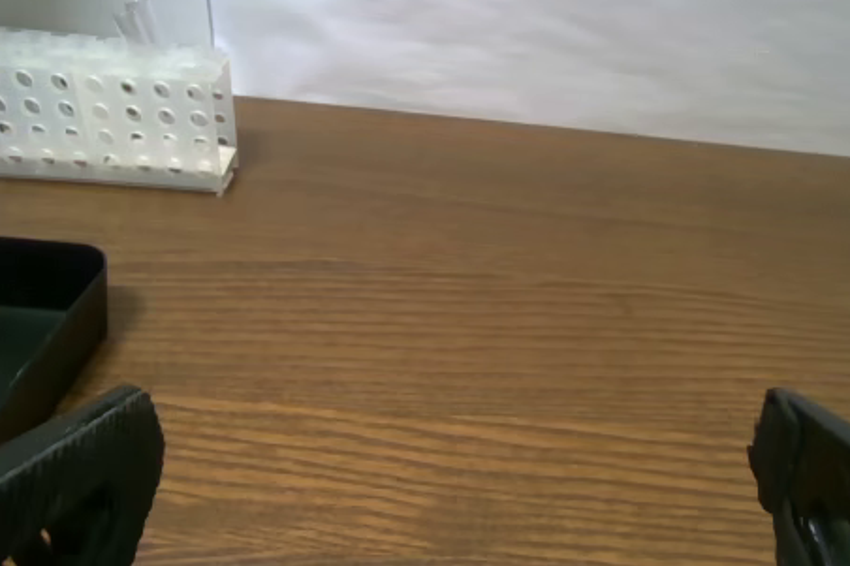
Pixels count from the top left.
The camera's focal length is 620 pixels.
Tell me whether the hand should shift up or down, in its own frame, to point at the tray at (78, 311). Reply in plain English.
Go down.
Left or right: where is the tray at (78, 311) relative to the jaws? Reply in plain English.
Left, I think.
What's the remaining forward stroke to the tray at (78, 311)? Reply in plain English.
Estimated 0.162 m.
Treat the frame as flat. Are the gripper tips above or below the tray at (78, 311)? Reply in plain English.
The gripper tips appear below the tray at (78, 311) in the frame.
